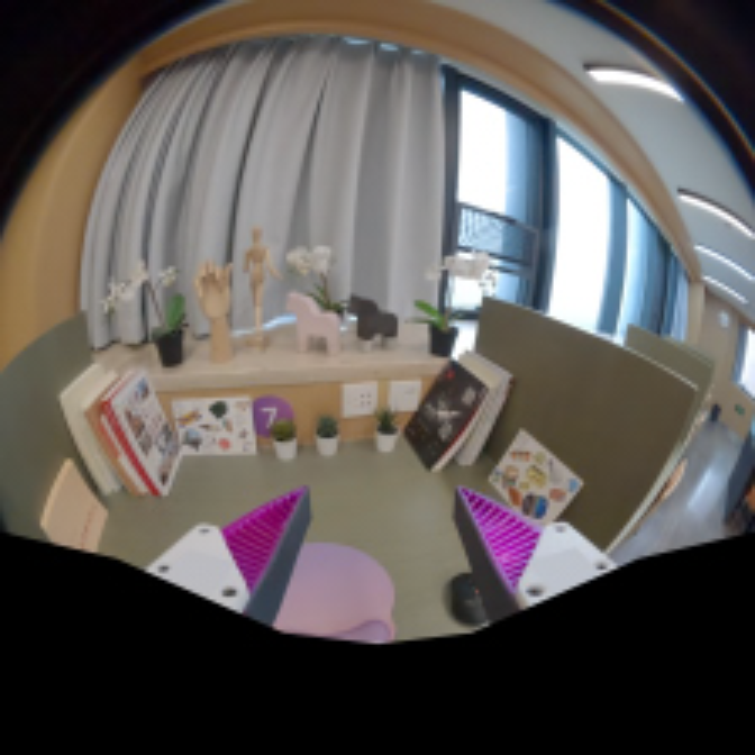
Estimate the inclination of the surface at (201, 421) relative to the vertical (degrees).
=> 8°
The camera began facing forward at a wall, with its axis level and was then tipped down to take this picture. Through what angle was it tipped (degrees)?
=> 23°
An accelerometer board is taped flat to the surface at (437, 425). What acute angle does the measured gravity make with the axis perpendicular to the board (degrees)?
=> 65°
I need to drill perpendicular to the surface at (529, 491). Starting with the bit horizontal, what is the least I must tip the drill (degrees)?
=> 21°
